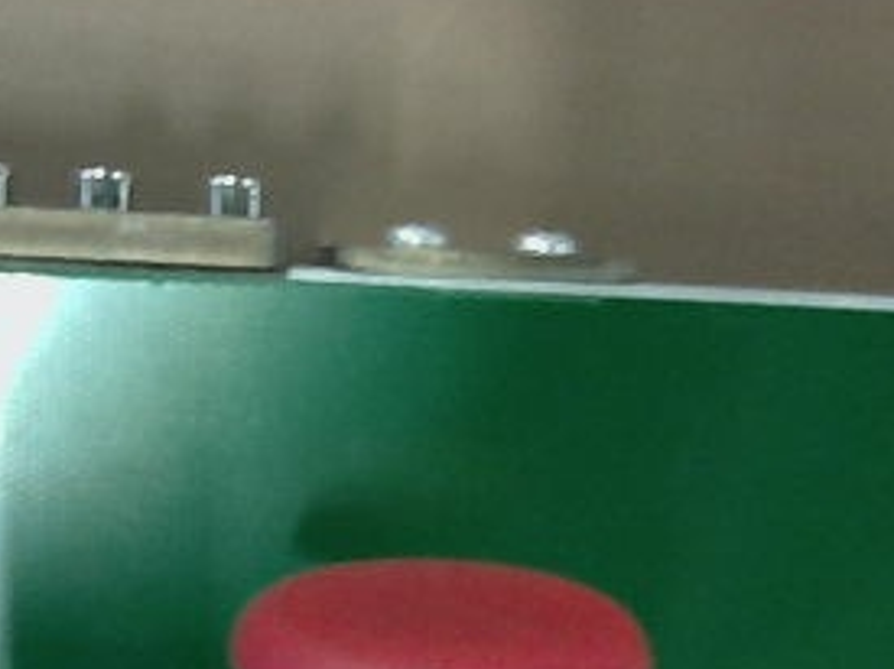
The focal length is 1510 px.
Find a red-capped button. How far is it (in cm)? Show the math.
Pixel: (375, 644)
Edge pixels: (232, 646), (645, 646)
Size in pixels = 645 − 232 = 413 px
Physical size ≈ 4.0 cm
Distance from the camera = focal length × physical size / size in pixels = 1510 × 4.0 / 413 = 14.6 cm
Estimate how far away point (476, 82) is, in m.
0.232
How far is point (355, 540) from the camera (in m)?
0.168
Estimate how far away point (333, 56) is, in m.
0.231
